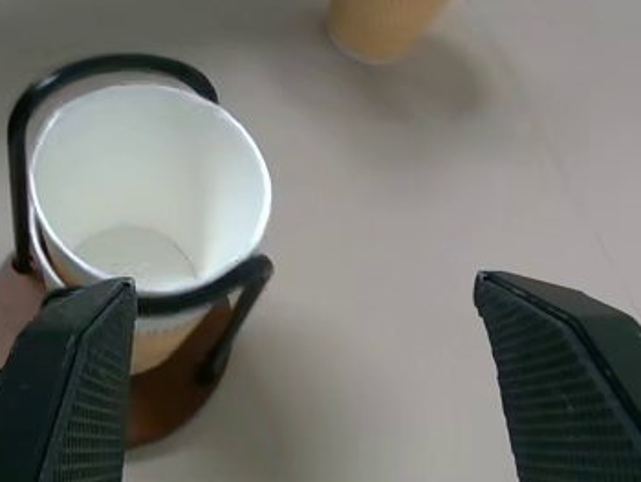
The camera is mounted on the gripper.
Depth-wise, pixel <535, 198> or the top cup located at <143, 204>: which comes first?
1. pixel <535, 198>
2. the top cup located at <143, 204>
2
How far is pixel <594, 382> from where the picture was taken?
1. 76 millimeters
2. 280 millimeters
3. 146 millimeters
1
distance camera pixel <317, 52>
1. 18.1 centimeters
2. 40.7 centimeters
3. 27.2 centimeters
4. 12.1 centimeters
2
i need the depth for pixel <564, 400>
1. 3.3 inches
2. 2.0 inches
1
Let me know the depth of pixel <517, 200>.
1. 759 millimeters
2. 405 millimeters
2
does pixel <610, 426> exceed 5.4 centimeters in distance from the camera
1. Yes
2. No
1
